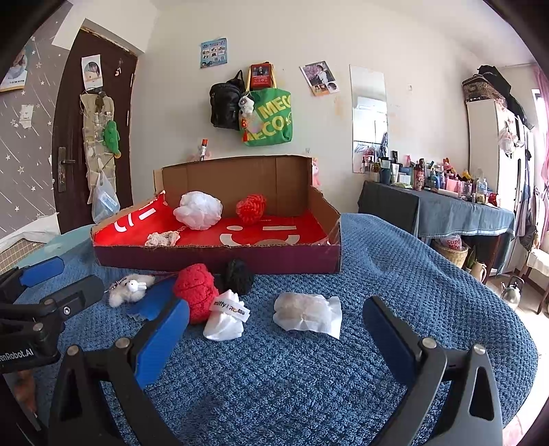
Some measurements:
### I want to know how far the white packet located at (307, 310) is from the camera. (in cm) Format: JSON
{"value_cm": 15.9}

### Need depth of the blue blanket located at (395, 274) from the camera. (in cm) Format: JSON
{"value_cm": 22.9}

### What distance separates the black ball located at (238, 276) from the camera? (in cm) Format: JSON
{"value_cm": 20.3}

### Which of these two is further from the camera: the cluttered dresser located at (443, 213), point (278, 338)? Format: JSON
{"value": "cluttered dresser located at (443, 213)"}

